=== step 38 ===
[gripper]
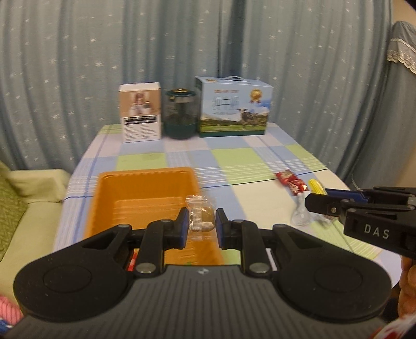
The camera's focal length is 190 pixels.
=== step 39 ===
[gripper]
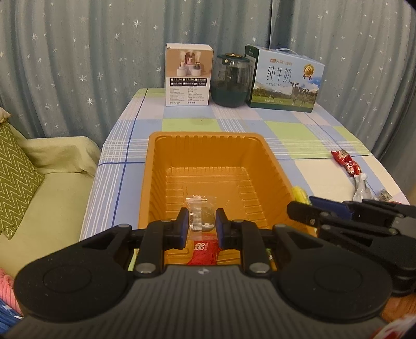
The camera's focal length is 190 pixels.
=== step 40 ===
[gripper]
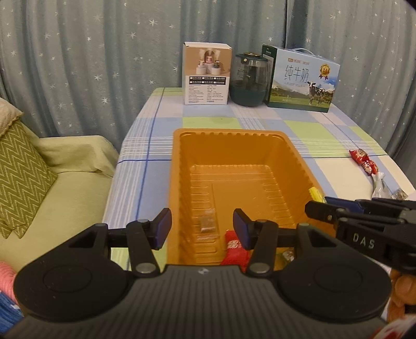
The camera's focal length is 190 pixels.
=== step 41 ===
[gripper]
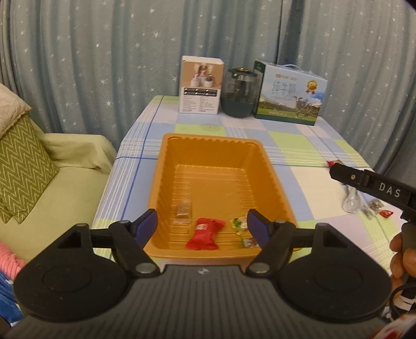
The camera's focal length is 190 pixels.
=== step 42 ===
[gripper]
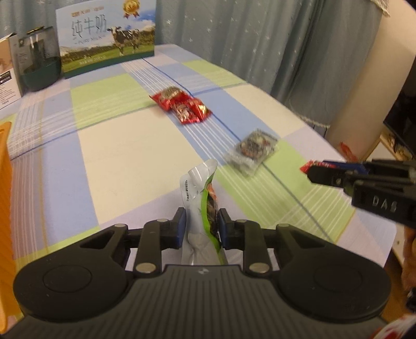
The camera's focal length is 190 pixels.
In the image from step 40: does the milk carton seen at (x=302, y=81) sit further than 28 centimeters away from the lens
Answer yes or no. Yes
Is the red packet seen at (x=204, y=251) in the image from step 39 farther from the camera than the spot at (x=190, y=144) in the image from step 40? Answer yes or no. No
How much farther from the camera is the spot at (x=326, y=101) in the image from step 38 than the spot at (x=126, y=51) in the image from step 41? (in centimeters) 33.0 centimeters
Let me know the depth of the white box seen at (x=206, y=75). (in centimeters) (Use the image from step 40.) Approx. 52.3 centimeters
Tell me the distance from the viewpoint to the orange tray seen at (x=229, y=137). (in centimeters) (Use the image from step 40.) Approx. 34.5 centimeters
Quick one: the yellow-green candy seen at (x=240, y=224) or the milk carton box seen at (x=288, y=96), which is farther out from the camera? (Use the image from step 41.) The milk carton box
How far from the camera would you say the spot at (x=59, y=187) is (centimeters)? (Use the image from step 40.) Approx. 70.6 centimeters
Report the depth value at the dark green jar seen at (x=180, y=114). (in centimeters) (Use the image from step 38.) Approx. 63.2 centimeters
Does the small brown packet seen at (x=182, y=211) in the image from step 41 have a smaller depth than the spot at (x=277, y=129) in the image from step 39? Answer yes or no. Yes
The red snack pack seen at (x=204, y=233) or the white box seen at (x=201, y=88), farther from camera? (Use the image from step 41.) The white box
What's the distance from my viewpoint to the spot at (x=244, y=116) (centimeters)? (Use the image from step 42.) Approx. 33.4 centimeters
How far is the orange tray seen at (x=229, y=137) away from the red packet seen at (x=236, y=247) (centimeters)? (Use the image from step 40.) Approx. 19.6 centimeters
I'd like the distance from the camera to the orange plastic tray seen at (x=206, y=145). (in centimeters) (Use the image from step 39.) Approx. 35.6 centimeters
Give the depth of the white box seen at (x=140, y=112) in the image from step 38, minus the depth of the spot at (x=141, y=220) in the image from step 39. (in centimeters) 38.7 centimeters
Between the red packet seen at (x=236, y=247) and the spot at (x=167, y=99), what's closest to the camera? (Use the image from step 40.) The red packet seen at (x=236, y=247)
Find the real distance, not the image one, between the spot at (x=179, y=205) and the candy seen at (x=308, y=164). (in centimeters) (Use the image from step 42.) Approx. 14.5 centimeters
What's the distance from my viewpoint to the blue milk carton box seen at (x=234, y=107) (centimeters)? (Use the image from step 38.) Approx. 66.6 centimeters
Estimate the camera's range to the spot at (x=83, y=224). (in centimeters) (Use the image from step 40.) Approx. 58.8 centimeters
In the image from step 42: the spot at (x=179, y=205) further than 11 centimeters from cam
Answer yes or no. Yes
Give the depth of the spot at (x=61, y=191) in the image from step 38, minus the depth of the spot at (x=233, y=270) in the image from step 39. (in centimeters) 67.7 centimeters
